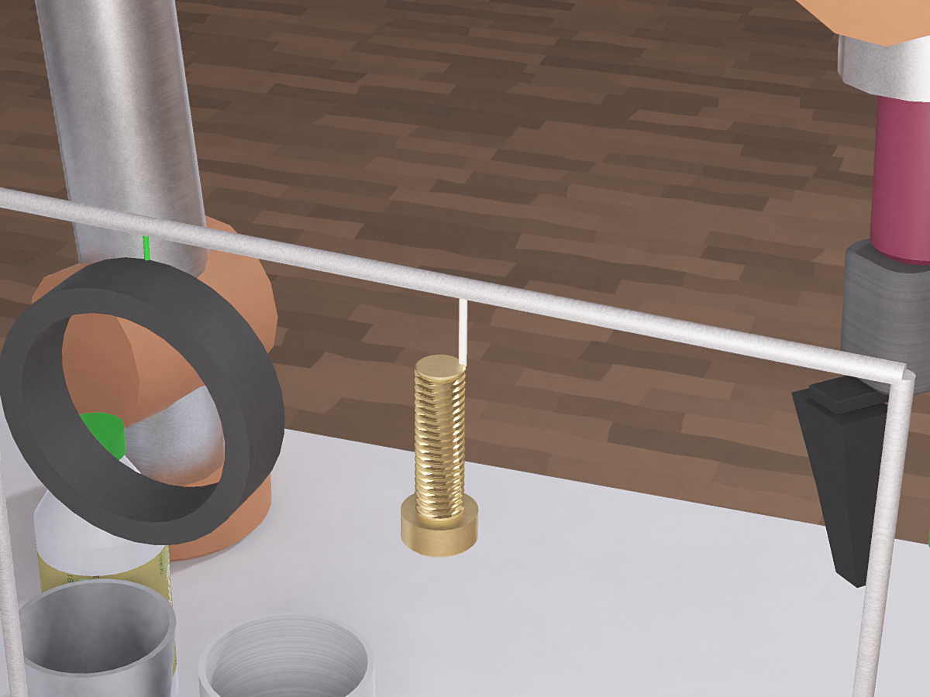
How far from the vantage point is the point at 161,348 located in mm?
1093

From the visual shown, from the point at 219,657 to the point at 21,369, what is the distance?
330 mm

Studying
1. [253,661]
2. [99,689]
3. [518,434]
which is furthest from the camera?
[518,434]

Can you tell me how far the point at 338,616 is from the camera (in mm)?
1110

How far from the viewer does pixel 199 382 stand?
112.7cm

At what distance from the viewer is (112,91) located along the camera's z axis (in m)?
1.06

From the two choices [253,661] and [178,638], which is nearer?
[253,661]

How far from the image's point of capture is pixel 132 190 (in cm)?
107.8

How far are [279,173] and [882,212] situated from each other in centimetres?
247.2

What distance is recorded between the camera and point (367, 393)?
2.59 metres

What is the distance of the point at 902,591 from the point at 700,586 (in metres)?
0.11

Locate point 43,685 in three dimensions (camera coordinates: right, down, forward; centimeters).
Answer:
(-18.7, 15.0, 91.4)

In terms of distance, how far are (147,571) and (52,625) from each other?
0.175 ft

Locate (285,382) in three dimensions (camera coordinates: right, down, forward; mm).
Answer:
(-227, 44, 2609)

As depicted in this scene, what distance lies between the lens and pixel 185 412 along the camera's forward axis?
113.9 cm

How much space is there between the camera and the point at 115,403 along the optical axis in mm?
1108

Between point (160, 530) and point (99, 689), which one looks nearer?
point (160, 530)

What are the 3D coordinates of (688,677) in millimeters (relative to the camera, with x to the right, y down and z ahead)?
(116, 170, 1066)

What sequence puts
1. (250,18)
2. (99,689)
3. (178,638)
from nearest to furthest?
1. (99,689)
2. (178,638)
3. (250,18)

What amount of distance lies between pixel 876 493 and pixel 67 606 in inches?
15.31

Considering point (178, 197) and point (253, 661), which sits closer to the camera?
point (253, 661)

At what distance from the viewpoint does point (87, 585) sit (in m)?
0.97

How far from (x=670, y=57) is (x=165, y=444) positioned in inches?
103.73
